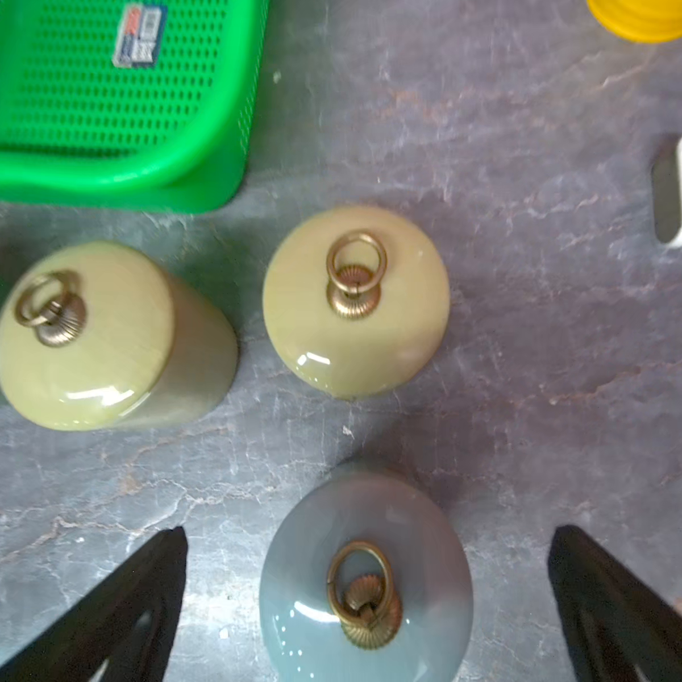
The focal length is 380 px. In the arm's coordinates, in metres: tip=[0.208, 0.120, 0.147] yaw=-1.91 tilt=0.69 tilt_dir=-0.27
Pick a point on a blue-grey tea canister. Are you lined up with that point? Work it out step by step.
Blue-grey tea canister: pixel (365, 583)
Where the gripper would land if it went straight down: (371, 512)
Gap right in the picture: about -0.002 m
Gap up in the picture: about -0.021 m
Picture right, in the arm's axes = (cos(yaw), sin(yaw)) = (cos(-1.91), sin(-1.91)) = (-0.333, -0.943)
Picture up, in the arm's axes = (-sin(yaw), cos(yaw)) = (0.943, -0.333)
Move = gap right * picture right + gap up * picture up = -0.002 * (-0.333, -0.943) + (-0.021) * (0.943, -0.333) = (-0.019, 0.009) m
Goal = tip + move = (0.208, 0.120) + (-0.019, 0.009) = (0.189, 0.129) m
Distance to move = sqrt((-0.019)^2 + 0.009^2) = 0.021 m
Lined up (within 0.02 m)? 0.021 >= 0.02, so no
